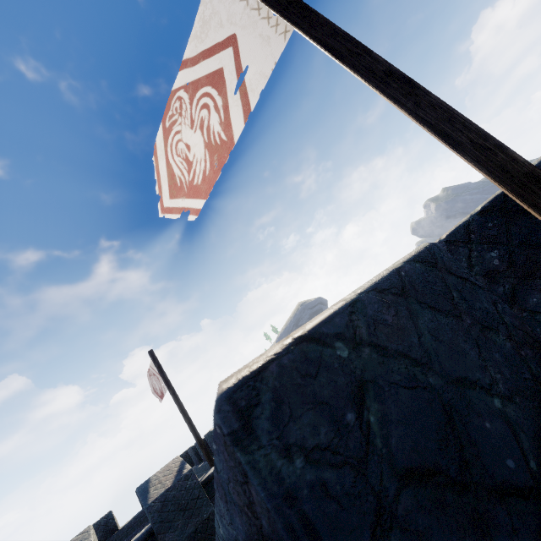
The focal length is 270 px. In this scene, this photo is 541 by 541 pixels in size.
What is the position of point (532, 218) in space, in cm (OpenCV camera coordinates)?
(209, -42, 216)

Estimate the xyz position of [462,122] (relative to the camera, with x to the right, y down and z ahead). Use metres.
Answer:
(1.24, -0.95, 1.75)

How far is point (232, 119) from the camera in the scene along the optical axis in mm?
3031

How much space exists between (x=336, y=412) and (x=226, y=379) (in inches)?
10.6

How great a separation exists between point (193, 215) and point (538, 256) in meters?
3.61

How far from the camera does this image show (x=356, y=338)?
788 millimetres

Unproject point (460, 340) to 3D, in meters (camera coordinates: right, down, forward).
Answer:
(0.68, 0.25, 0.96)

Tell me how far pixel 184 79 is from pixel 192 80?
158mm

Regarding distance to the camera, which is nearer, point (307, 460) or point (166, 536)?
point (307, 460)

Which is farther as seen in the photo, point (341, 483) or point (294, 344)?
point (294, 344)

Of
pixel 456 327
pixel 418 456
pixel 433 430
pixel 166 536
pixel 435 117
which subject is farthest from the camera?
pixel 166 536

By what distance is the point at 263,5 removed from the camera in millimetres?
2568

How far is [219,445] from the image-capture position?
0.62 meters

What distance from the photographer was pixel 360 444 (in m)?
0.61

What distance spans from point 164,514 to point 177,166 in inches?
335

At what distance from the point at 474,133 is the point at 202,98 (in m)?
2.88

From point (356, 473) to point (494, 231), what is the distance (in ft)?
8.03

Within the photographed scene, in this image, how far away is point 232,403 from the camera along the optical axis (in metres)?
0.57

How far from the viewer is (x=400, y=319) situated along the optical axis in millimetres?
912

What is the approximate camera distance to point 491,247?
2.19 meters

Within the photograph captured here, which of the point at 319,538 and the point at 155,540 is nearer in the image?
the point at 319,538

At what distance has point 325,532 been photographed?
0.48 meters

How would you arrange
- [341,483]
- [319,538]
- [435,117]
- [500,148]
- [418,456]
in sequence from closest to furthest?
[319,538] < [341,483] < [418,456] < [500,148] < [435,117]
